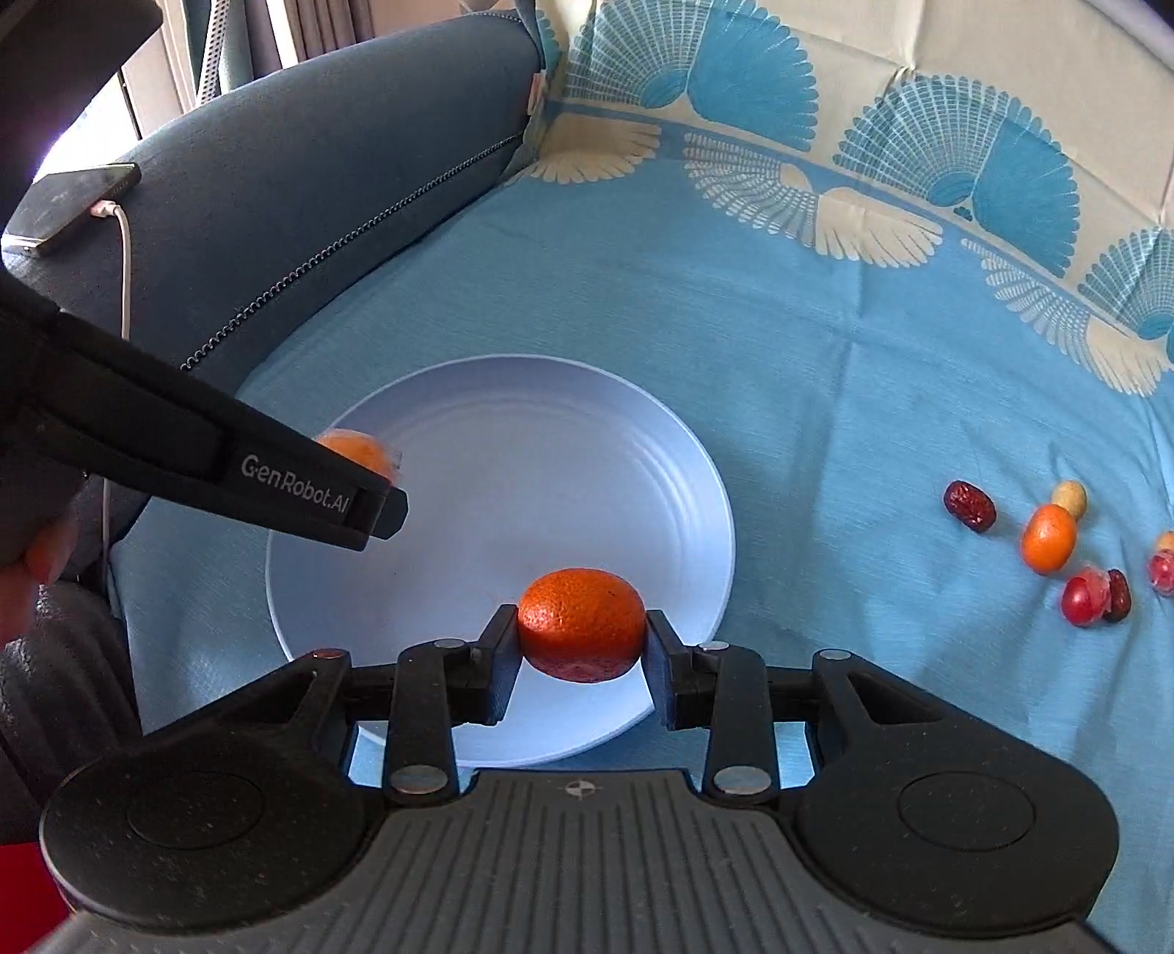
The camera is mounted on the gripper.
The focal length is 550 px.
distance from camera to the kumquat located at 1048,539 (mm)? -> Around 202 mm.
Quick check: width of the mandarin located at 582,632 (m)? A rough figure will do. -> Looks like 0.03 m.
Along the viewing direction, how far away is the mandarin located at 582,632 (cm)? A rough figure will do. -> I'd estimate 12 cm.
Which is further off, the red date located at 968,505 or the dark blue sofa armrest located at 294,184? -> the dark blue sofa armrest
